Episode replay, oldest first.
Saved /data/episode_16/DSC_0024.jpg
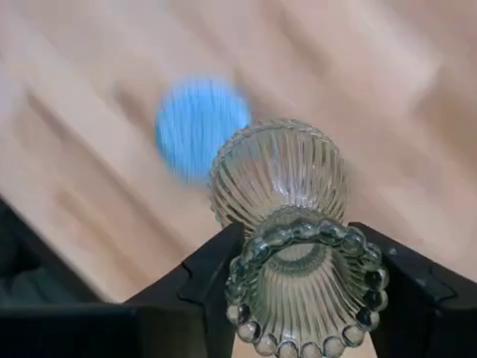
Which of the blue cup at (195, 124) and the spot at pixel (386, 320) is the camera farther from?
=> The blue cup at (195, 124)
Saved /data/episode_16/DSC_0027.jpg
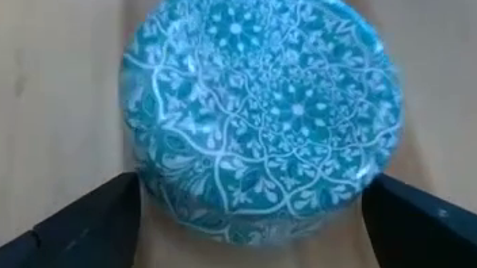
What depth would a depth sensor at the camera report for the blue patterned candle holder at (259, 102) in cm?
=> About 9.0 cm
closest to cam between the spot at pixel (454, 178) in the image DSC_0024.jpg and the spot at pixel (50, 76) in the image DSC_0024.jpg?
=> The spot at pixel (454, 178) in the image DSC_0024.jpg
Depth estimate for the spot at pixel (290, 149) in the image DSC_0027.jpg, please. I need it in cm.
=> About 8.6 cm
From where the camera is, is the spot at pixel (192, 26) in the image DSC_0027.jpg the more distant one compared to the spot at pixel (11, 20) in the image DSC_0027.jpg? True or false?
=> False
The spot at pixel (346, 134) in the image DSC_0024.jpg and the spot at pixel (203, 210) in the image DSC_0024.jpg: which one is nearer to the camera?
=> The spot at pixel (346, 134) in the image DSC_0024.jpg
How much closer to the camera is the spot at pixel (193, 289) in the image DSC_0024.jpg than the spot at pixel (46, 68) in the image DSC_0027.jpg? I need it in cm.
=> 6.9 cm
